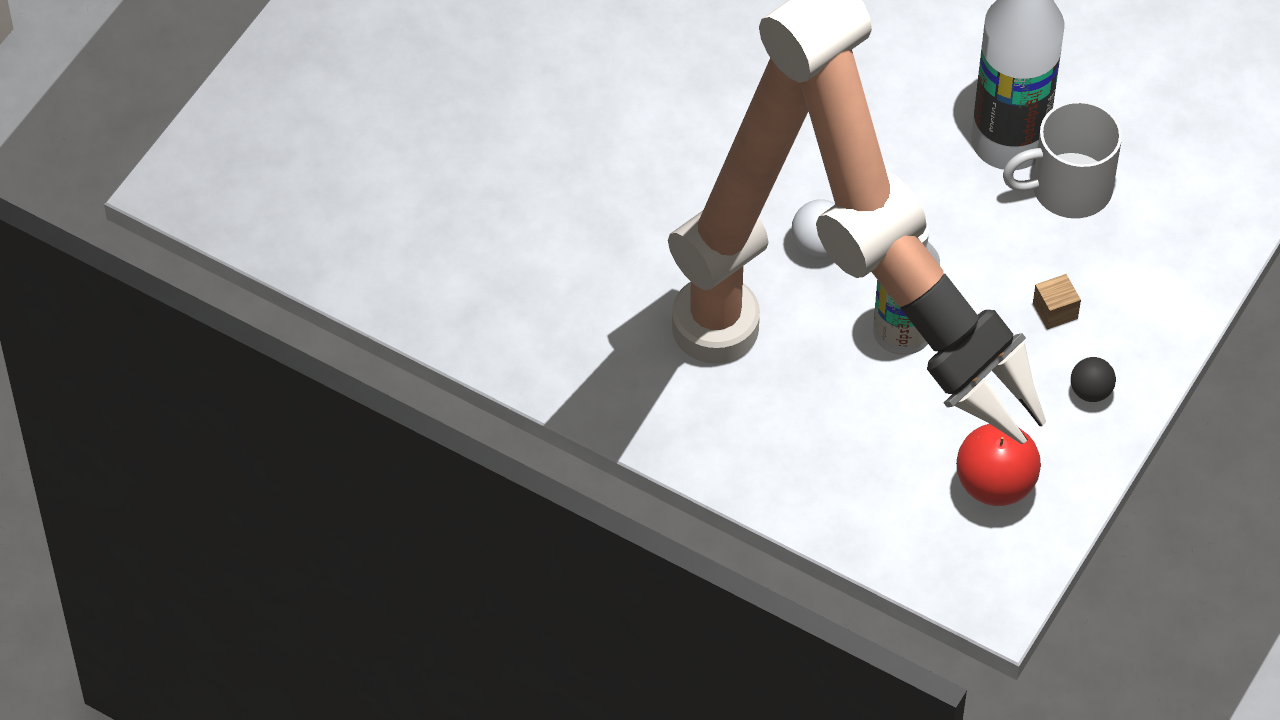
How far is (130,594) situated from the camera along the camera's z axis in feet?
14.119

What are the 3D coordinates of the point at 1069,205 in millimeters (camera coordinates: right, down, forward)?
(418, -150, 4018)

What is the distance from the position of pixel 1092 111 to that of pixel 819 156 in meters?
0.273

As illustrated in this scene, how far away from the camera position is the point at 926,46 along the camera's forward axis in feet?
13.616

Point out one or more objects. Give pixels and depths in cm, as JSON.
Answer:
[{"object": "ball", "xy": [1093, 379], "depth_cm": 388.7}]

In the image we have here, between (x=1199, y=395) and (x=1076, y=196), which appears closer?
(x=1076, y=196)

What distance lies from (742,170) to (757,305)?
0.313m

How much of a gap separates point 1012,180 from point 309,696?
907mm

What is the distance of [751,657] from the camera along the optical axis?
3.651 meters

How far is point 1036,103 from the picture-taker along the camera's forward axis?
3.980m

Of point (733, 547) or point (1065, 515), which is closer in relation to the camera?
point (1065, 515)

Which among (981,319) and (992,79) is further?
(992,79)

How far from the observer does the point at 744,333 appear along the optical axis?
3920 mm

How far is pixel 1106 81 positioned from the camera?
13.539ft

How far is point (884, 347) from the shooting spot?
3.950 m

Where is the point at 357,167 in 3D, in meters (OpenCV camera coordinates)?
(-0.278, -0.189, 4.067)

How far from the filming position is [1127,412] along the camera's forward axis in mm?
3913

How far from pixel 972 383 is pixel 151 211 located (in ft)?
3.069
